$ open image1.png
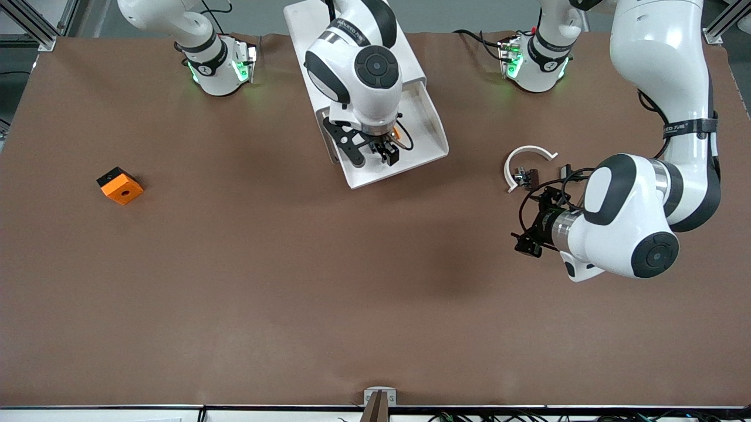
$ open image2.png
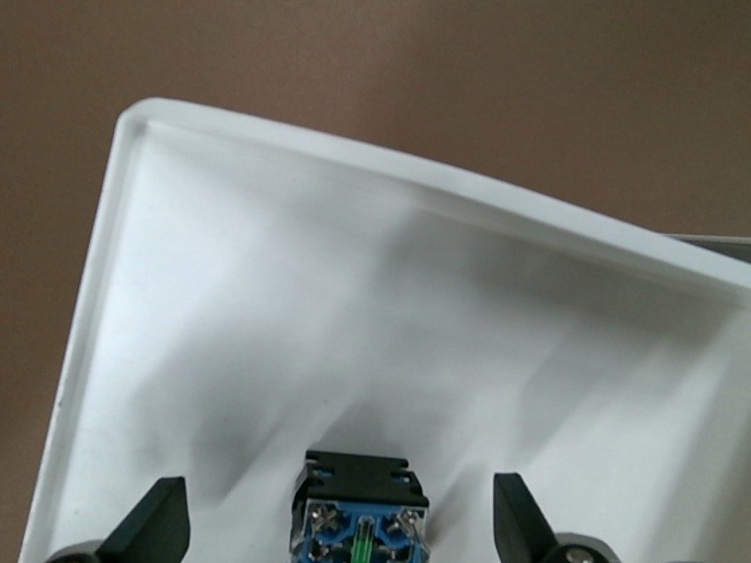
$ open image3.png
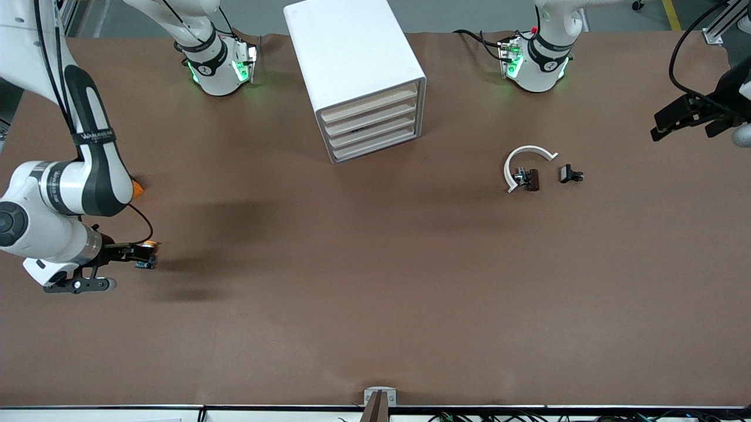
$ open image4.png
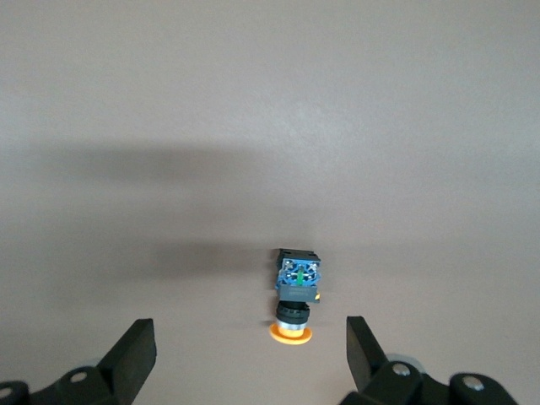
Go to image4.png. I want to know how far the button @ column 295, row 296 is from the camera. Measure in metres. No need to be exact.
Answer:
About 0.27 m.
